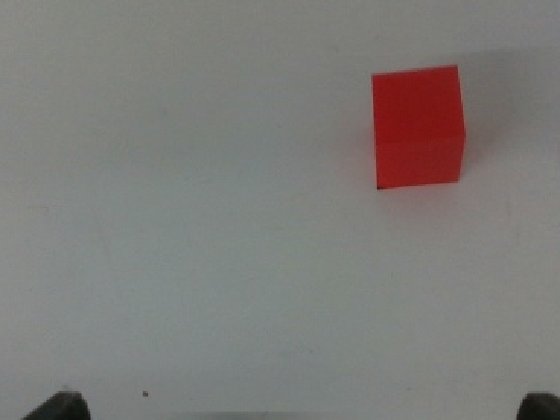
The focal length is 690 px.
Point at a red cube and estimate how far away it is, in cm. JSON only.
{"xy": [417, 98], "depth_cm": 40.1}
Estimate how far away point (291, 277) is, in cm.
42.6
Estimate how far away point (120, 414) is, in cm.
40.7
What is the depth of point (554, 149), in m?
0.434
